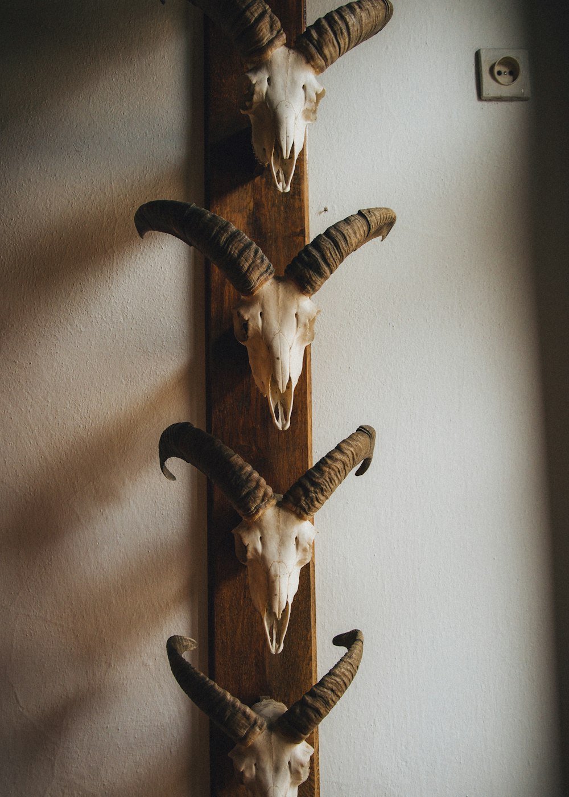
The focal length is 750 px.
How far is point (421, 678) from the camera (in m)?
1.20
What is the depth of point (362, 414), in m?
1.22
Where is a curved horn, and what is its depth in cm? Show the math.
Position in the image: (210, 241)
Endpoints: (146, 202), (270, 277)
Size in the image = sqrt((270 - 146)^2 + (277 - 202)^2) = 145 px
Real size ≈ 18.1 cm
Depth = focal length * real size / size in the image = 750 * 18.1 / 145 = 93.6 cm
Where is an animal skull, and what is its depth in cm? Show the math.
Position in the image: (268, 292)
Endpoints: (163, 199), (312, 340)
Size in the image = sqrt((312 - 163)^2 + (340 - 199)^2) = 205 px
Real size ≈ 26.1 cm
Depth = focal length * real size / size in the image = 750 * 26.1 / 205 = 95.5 cm
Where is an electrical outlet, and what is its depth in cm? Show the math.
Position in the image: (503, 74)
Endpoints: (477, 60), (529, 89)
Size in the image = sqrt((529 - 477)^2 + (89 - 60)^2) = 60 px
Real size ≈ 10.1 cm
Depth = focal length * real size / size in the image = 750 * 10.1 / 60 = 126.2 cm
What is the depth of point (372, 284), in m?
1.24
